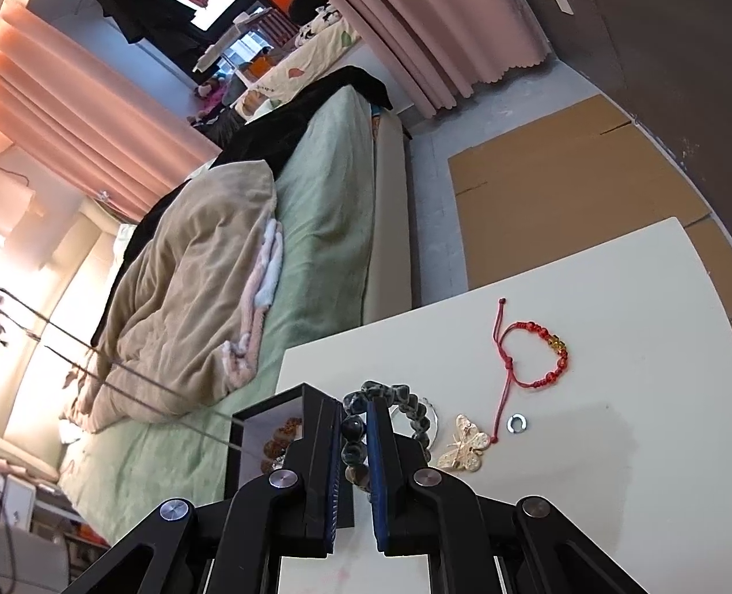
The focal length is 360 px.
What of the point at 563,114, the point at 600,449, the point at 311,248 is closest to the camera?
the point at 600,449

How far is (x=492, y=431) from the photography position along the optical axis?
0.22 metres

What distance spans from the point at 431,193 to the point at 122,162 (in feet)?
5.96

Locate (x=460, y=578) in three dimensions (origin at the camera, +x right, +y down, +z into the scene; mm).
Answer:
(17, 48, 45)

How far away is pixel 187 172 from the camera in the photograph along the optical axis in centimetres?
179.4

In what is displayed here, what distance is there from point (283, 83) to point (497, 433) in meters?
1.73

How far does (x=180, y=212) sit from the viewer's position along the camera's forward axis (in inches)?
27.34

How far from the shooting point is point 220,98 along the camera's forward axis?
6.713ft

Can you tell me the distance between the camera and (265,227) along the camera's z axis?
2.169 ft

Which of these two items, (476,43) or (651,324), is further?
(476,43)

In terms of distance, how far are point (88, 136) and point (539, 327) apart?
93.31 inches

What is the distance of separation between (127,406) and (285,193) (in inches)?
23.78

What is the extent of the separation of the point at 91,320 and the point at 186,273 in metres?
1.76

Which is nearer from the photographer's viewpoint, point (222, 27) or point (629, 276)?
point (629, 276)

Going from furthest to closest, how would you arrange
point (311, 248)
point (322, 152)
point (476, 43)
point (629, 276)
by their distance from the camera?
1. point (476, 43)
2. point (322, 152)
3. point (311, 248)
4. point (629, 276)

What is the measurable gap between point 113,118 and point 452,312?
212.6 centimetres

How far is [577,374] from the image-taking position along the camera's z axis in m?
0.20

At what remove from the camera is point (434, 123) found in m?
1.49

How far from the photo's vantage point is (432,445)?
0.800ft

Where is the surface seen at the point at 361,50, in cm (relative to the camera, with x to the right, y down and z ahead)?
(-0.7, -108.6, 128.4)

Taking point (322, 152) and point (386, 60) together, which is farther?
point (386, 60)

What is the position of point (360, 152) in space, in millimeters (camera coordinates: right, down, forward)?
(-13, -390, 904)

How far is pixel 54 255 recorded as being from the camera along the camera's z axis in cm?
161.7
